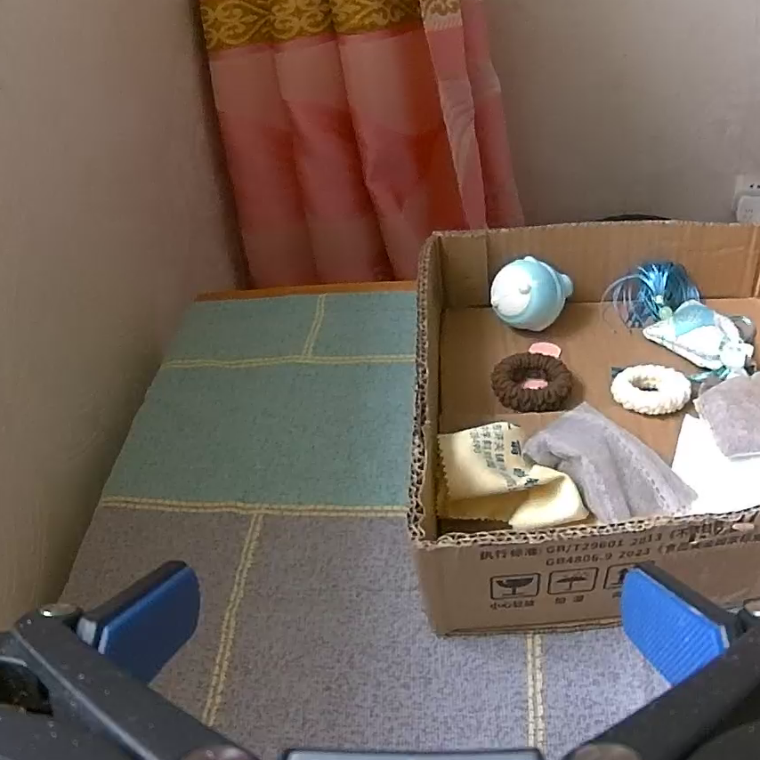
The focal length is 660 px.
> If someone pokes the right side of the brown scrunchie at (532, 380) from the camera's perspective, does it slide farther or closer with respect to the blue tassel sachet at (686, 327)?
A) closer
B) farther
B
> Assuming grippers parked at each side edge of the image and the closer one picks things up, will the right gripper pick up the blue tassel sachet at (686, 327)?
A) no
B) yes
B
